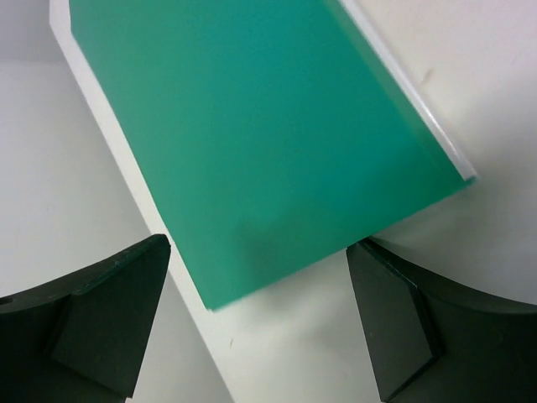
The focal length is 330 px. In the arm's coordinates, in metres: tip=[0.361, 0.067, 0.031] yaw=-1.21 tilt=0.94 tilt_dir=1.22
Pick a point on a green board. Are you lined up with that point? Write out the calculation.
Green board: pixel (280, 147)
Where the gripper would land, going straight down: (299, 225)
Gap right in the picture ≈ -0.012 m
Gap up in the picture ≈ 0.039 m
Picture right, in the arm's axes = (cos(yaw), sin(yaw)) = (cos(-1.21), sin(-1.21)) = (0.353, -0.936)
Picture up, in the arm's axes = (-sin(yaw), cos(yaw)) = (0.936, 0.353)
Move = gap right * picture right + gap up * picture up = -0.012 * (0.353, -0.936) + 0.039 * (0.936, 0.353) = (0.032, 0.025) m
Target = tip + move = (0.361, 0.067) + (0.032, 0.025) = (0.393, 0.092) m
Distance to move = sqrt(0.032^2 + 0.025^2) = 0.041 m
Lined up (within 0.02 m)? 0.041 >= 0.02, so no
